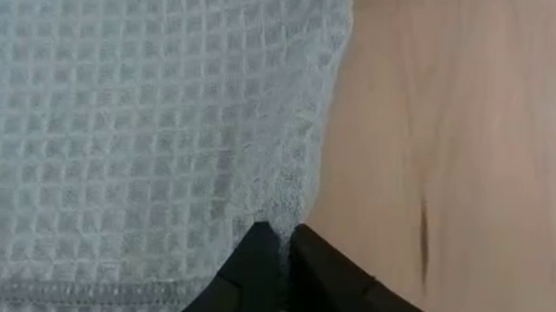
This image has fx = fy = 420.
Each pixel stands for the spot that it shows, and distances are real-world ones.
[request] How distant is the point at (464, 37) from the point at (417, 121)?
[reply] 0.04 metres
[request] Tell me the distance from the viewpoint to the point at (166, 167).
[reply] 0.13 metres
[request] Quick one: the point at (151, 190) nearer the lens than the point at (464, 37)? (Y/N)
[reply] Y
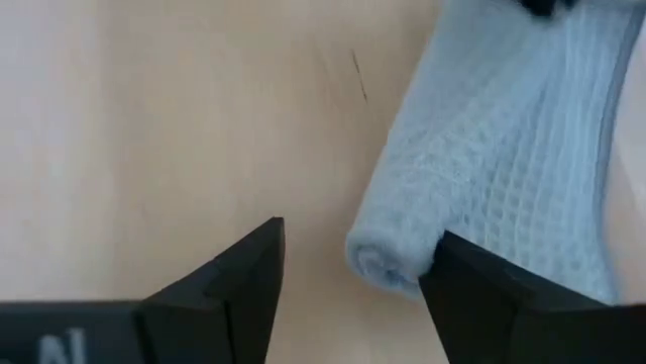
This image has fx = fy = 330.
[request] How distant is the point at (306, 96) from the point at (332, 15)?
[reply] 0.04 metres
[request] Tell me the distance from the viewpoint to the point at (528, 29).
[reply] 0.13 metres
[request] Quick one: the point at (332, 15) nearer the lens than the point at (533, 15)? (Y/N)
[reply] N
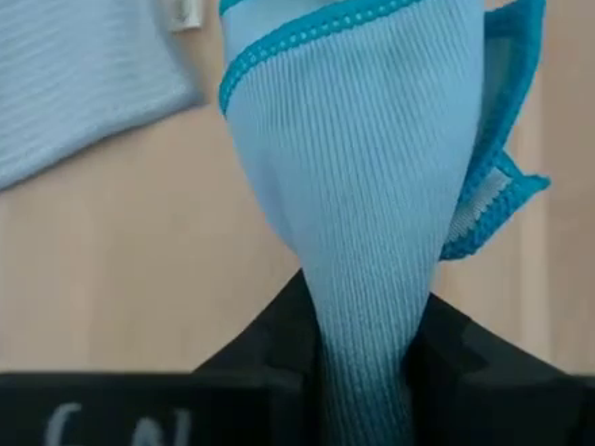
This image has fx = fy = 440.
[request] How distant is the point at (576, 79) from the point at (281, 129)?
[reply] 0.22 metres
[request] Tell me the distance from the viewpoint to the point at (281, 129).
[reply] 0.08 metres
[request] Quick one: the point at (503, 388) nearer the lens than the point at (576, 79)? (Y/N)
[reply] Y
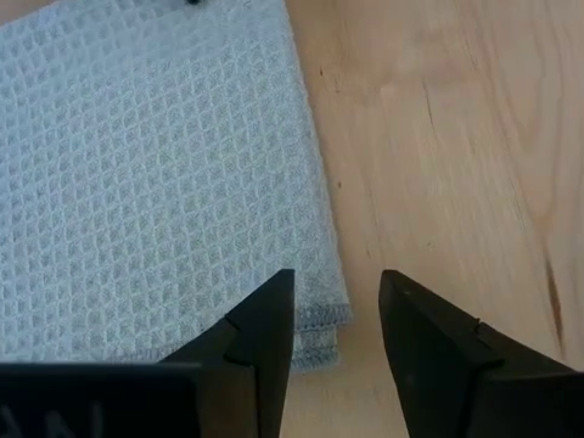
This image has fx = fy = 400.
[request] How distant is the point at (124, 122) from the point at (281, 302)?
[reply] 0.12 metres
[request] Tell me the distance from the viewpoint to the point at (110, 194).
[reply] 0.16 metres
[request] Quick one: the point at (281, 302) nearer the lens than the point at (510, 245)? (Y/N)
[reply] Y
